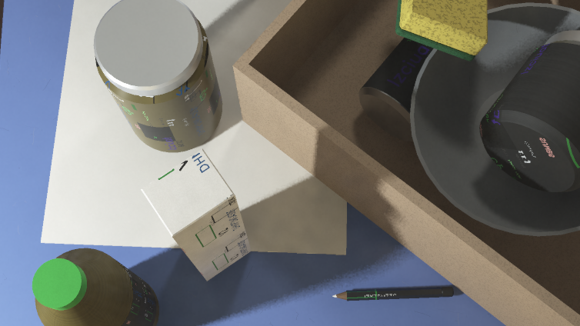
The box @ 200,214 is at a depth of 450 millimetres.
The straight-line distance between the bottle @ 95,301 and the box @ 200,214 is 95 millimetres.
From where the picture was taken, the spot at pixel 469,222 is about 642 millimetres away.
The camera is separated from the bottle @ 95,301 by 477 millimetres.
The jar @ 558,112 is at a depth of 515 millimetres.
